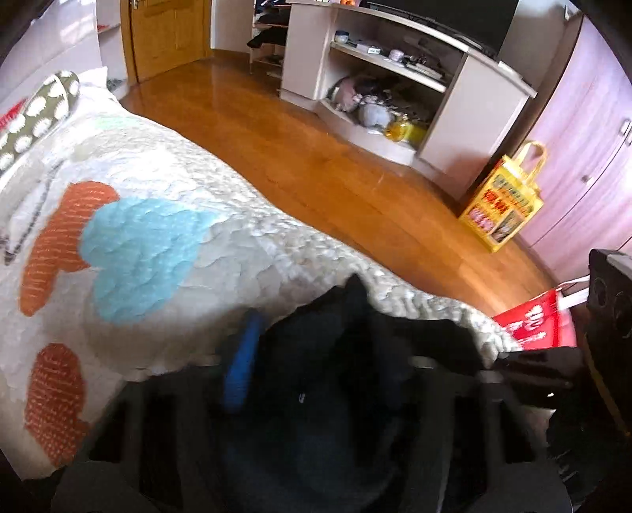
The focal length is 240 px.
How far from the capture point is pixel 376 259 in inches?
31.36

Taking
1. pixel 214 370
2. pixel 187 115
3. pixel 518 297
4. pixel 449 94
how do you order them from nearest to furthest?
1. pixel 214 370
2. pixel 449 94
3. pixel 518 297
4. pixel 187 115

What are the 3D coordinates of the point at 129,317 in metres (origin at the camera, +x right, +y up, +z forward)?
(-0.094, -0.031, 0.097)

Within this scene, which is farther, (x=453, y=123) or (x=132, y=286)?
(x=453, y=123)

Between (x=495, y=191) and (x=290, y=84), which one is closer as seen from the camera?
(x=495, y=191)

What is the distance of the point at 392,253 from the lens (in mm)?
818

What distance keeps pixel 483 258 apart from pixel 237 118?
4.595ft

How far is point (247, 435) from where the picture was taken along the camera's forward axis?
0.071m

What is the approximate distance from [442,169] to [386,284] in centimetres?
106.9

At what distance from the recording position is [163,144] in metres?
0.210

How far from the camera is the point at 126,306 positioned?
0.099 meters

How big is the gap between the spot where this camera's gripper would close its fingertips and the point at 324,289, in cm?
2.4

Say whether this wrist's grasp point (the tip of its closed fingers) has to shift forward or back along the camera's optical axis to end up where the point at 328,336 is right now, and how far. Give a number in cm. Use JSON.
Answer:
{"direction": "back", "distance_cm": 2.3}

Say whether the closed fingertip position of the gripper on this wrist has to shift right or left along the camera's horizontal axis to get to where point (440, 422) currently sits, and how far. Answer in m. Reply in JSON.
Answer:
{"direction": "right", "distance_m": 0.034}

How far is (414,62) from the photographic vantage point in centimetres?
73.6

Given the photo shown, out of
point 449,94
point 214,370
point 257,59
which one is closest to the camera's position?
point 214,370

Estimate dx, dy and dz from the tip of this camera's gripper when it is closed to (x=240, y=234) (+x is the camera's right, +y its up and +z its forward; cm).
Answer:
(-4.5, 5.0, 1.8)

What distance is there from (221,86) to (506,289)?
6.968ft

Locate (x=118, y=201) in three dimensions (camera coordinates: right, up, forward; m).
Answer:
(-0.133, 0.039, 0.125)

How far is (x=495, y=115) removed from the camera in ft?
2.079

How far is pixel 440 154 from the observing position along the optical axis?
3.053 feet

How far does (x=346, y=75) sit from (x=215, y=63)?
1616 mm

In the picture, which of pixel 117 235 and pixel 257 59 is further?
pixel 257 59

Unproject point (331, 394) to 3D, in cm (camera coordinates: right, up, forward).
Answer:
(0.8, -5.9, 9.4)

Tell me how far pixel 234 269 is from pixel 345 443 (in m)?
0.104

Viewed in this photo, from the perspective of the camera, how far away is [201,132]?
1.024 m

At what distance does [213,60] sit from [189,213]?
2.762 metres
